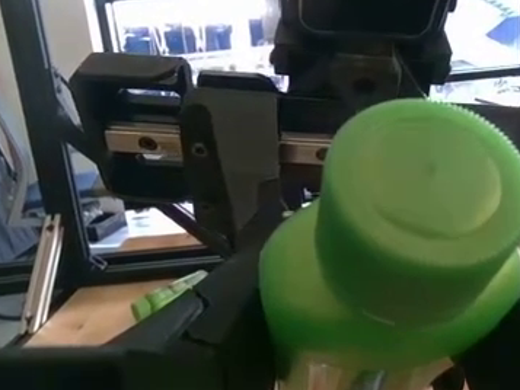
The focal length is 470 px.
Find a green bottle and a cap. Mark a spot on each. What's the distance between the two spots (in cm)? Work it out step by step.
Green bottle: pixel (392, 262), depth ≈ 5.3 cm
Cap: pixel (424, 220), depth ≈ 5.5 cm
Difference in the image plane ≈ 0.6 cm
Depth difference = 5.5 - 5.3 = 0.2 cm
Total distance = √(difference in the image plane² + depth difference²) = √(0.6² + 0.2²) = 0.6 cm
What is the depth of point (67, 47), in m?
2.847
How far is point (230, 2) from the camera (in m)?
3.071
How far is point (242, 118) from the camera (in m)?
0.136
